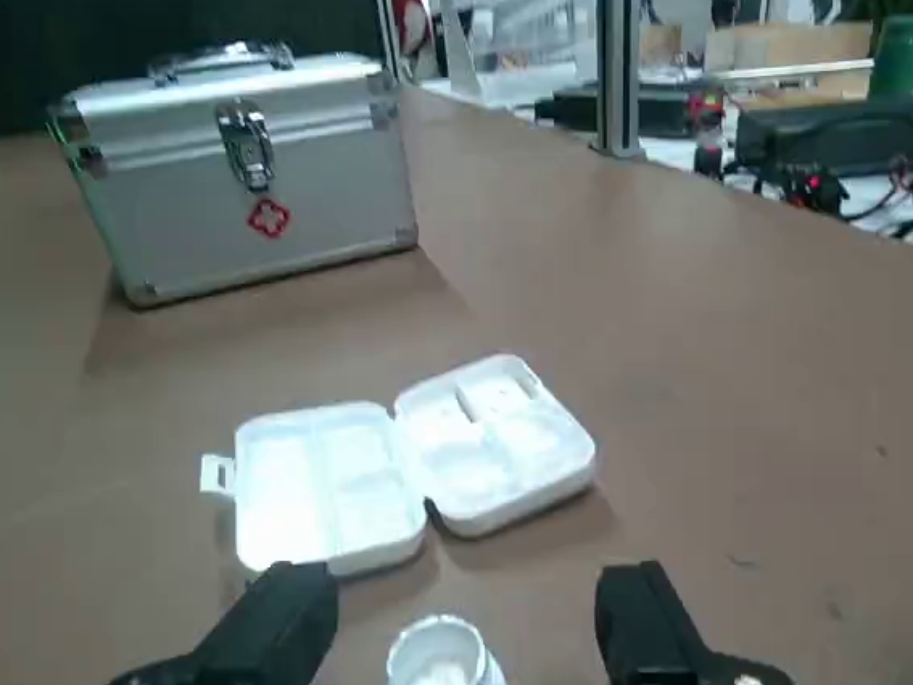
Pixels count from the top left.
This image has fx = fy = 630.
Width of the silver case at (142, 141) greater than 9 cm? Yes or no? yes
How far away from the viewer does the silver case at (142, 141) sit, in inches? 17.7 in, roughly.
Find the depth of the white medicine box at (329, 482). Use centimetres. It's roughly 28.5 cm from the lens.
